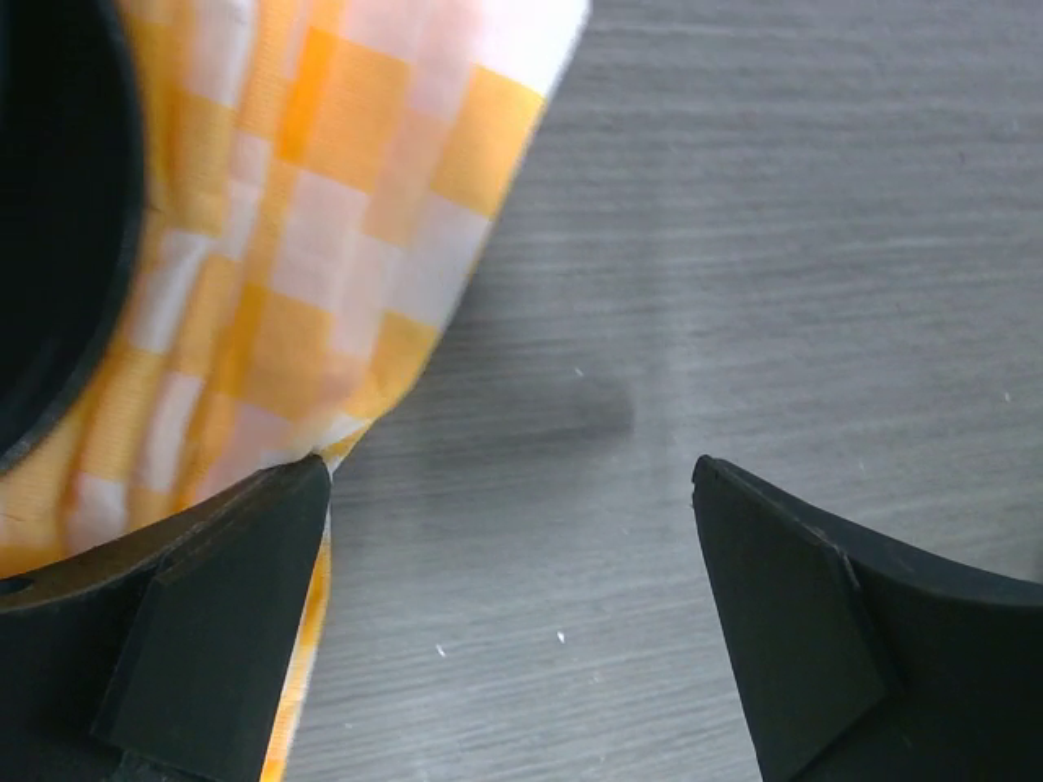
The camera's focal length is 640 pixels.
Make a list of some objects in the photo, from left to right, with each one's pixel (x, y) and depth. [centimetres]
black pan: [72, 170], 12.0 cm
yellow checkered cloth: [328, 180], 13.1 cm

